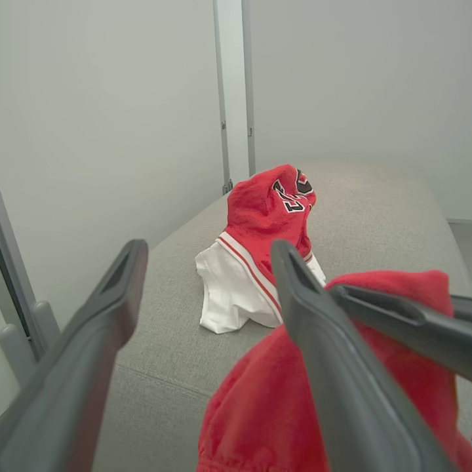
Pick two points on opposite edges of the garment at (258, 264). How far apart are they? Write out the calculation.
True size: about 17.7 cm
Edges: (249, 180), (265, 325)
Apparent size = sqrt((265 - 249)^2 + (325 - 180)^2) = 146 px
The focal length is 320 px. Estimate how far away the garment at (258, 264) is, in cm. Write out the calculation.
Distance from the camera = focal length * true size / apparent size = 320 * 17.7 / 146 = 38.8 cm
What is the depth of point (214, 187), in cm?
141.1
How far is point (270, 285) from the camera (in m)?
0.353
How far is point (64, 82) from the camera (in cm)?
68.1
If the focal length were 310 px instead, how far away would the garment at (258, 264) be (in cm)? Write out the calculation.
Distance from the camera = focal length * true size / apparent size = 310 * 17.7 / 146 = 37.6 cm
